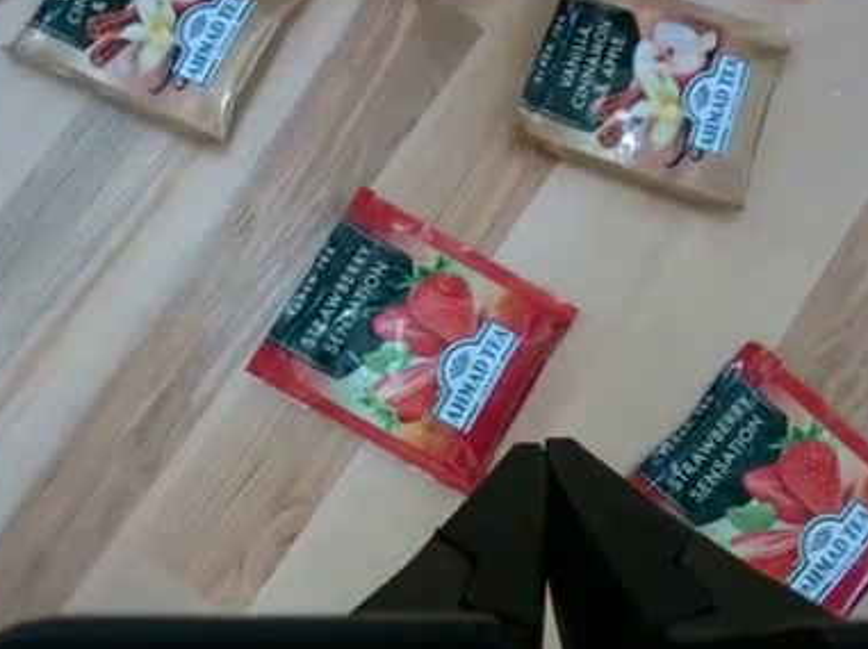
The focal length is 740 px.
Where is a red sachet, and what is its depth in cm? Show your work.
Pixel: (413, 340)
Edge pixels: (303, 278), (521, 402)
Apparent span = √((521 - 303)² + (402 - 278)²) = 251 px
Actual span ≈ 7.5 cm
Depth = focal length · actual span / apparent span = 740 · 7.5 / 251 = 22.1 cm
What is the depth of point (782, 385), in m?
0.224
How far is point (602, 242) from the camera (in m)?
0.229
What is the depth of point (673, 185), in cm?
22.8
